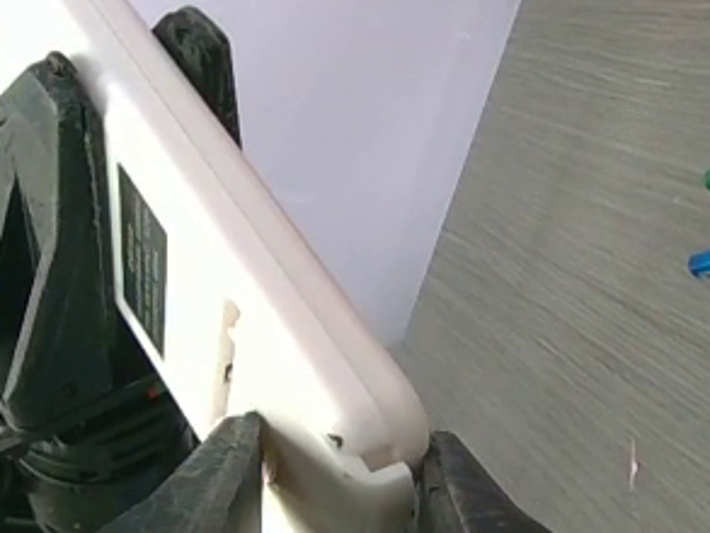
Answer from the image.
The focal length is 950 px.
Is pixel <565, 371> less than 20 centimetres out from the lens?
(A) No (B) Yes
(A)
40 centimetres — is pixel <478, 144> closer than that to the camera?
(A) No (B) Yes
(A)
How far back from the lens is pixel <325, 207>?
(A) 144.5 centimetres (B) 73.4 centimetres
(B)
